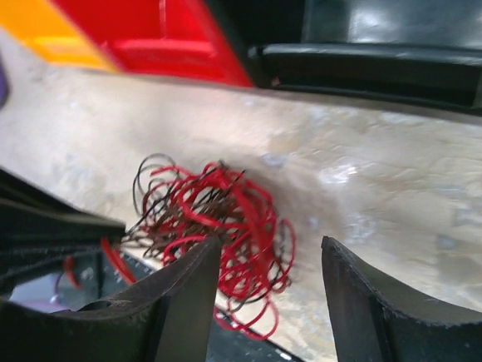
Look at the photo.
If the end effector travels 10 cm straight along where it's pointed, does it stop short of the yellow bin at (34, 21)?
Yep
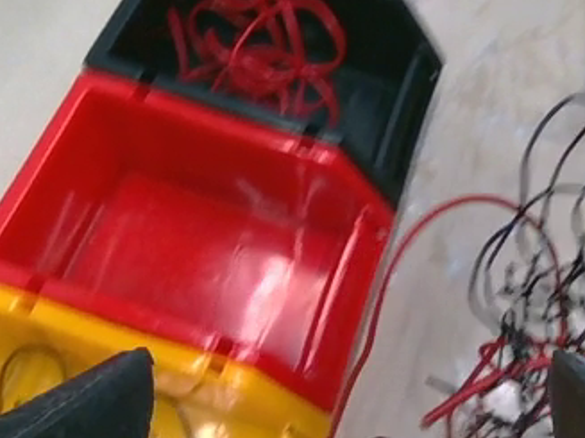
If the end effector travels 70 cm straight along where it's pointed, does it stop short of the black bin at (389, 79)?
Nope
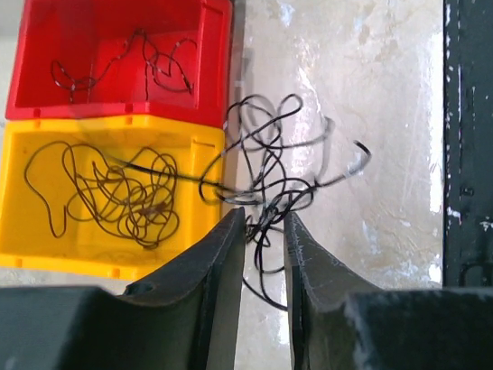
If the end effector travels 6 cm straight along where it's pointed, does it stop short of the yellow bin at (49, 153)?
Yep
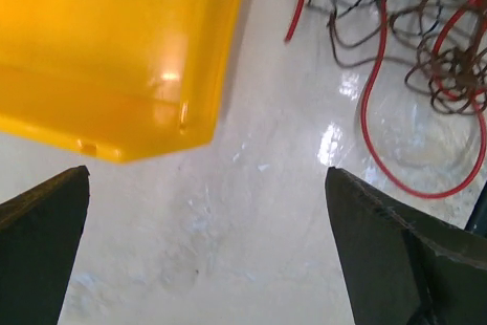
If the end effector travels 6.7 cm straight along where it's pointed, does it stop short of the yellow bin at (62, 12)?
Yep
